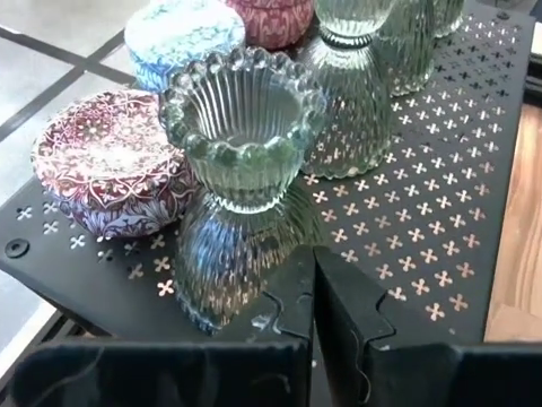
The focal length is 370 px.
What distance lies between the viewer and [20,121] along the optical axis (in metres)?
1.40

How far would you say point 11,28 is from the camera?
67.13 inches

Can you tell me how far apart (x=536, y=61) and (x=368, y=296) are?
41.1 cm

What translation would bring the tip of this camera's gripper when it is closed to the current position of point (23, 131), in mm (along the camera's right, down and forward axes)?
(-934, -287, 1266)

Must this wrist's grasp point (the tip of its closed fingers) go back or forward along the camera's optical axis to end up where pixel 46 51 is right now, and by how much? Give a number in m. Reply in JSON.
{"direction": "forward", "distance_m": 1.519}

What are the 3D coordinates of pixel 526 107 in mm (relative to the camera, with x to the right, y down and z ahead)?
(239, -89, 335)

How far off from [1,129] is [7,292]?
2.186 ft

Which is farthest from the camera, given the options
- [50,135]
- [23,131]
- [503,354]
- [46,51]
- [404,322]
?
[46,51]

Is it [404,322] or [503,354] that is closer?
[503,354]

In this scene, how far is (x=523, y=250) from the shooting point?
25.8 cm

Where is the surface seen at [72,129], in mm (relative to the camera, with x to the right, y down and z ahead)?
(-75, -28, 141)

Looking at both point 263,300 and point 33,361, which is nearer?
point 33,361

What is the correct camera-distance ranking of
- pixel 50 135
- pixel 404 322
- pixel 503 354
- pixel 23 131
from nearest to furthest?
pixel 503 354 < pixel 404 322 < pixel 50 135 < pixel 23 131

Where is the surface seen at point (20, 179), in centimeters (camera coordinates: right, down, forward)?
(-85.4, -8.3, 126.1)

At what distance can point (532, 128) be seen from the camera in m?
0.32

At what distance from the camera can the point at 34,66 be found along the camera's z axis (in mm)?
1568

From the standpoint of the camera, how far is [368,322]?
2.47 inches

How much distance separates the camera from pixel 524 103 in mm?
338

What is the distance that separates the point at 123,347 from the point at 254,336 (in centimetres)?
2.7

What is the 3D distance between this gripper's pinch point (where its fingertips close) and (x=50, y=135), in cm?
11.0

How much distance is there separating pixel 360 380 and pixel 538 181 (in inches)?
12.18

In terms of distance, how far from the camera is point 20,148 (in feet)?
4.37

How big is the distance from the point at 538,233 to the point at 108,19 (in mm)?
1988

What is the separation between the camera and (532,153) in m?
0.31

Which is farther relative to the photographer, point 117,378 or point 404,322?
point 404,322

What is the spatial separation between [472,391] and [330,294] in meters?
0.04
